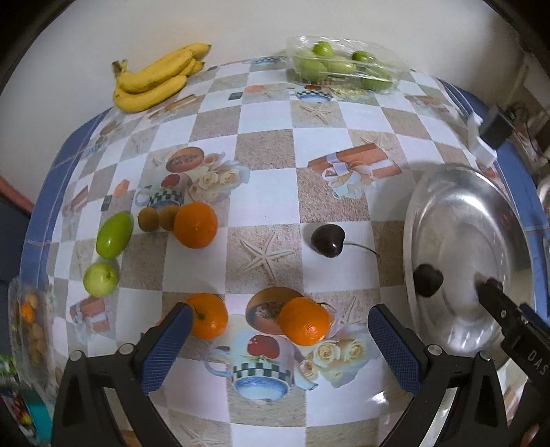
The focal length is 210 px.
- Scanning this photo from bottom to top, which do you reach first, the dark cherry at <327, 240> or the orange at <303, 320>? Answer in JSON.
- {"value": "the orange"}
- Suppose the gripper picks items starting from the bottom of the frame and working up. Which of the orange at <303, 320> or the green oval fruit at <114, 235> does it pick second? Answer in JSON.
- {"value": "the green oval fruit"}
- To get rid of the green apple with a single half-width crop, which side should I cut away, right or left? Answer in JSON.
- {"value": "left"}
- On the horizontal interval spanning the centers of the green oval fruit at <114, 235> and the dark cherry at <327, 240>, which end, left or right, is the dark cherry at <327, 240> at? Answer in JSON.
- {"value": "right"}
- In image terms, which way, left or right, should the gripper shift to go from the green apple over to the orange at <303, 320>? Answer in JSON.
- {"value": "right"}
- If a flashlight at the green oval fruit at <114, 235> were aimed straight at the orange at <303, 320>, which way across the photo would its beam point, right or left? Answer in JSON.
- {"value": "right"}
